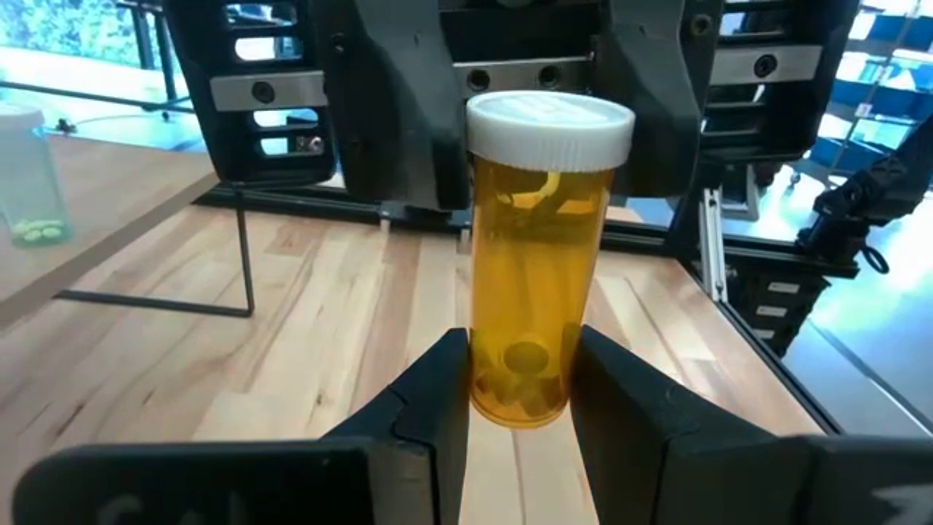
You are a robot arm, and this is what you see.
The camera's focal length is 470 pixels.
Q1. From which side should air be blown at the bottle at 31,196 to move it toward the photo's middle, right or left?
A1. left

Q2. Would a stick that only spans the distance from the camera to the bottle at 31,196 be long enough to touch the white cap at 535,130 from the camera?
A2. yes

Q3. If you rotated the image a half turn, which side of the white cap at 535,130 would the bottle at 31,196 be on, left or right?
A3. right

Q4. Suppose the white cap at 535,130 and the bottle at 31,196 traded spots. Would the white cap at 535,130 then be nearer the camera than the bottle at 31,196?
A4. no

